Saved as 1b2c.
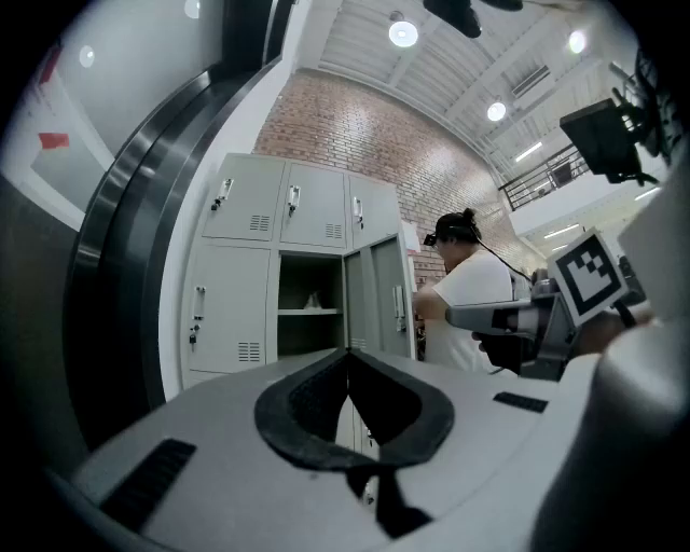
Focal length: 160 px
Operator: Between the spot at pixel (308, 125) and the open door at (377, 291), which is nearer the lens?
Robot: The open door at (377, 291)
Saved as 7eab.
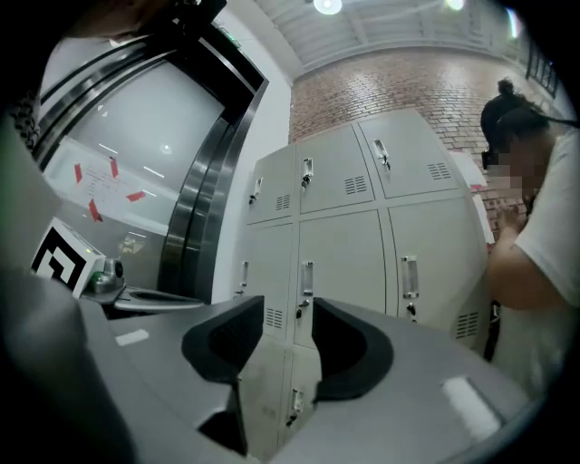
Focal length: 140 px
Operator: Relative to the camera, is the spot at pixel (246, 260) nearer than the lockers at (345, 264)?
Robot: No
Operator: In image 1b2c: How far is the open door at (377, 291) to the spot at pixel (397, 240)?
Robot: 16.5 cm
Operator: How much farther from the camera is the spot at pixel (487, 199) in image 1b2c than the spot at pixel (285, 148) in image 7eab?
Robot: 201.4 cm
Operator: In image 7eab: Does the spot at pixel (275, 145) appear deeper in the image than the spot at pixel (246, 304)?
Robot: Yes
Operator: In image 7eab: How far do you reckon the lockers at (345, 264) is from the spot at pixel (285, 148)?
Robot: 65.7 cm
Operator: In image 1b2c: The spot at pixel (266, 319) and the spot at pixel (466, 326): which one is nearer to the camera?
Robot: The spot at pixel (466, 326)
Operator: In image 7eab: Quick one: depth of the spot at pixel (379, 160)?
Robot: 39.5 cm
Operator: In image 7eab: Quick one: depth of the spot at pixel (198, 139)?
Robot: 68.5 cm
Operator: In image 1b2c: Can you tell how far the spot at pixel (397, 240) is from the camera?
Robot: 46.1 cm
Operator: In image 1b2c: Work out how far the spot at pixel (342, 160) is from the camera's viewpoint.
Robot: 132.8 cm
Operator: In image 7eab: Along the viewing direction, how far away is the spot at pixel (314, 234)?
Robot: 44.6 cm
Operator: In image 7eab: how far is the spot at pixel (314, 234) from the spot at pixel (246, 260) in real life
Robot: 31.9 cm
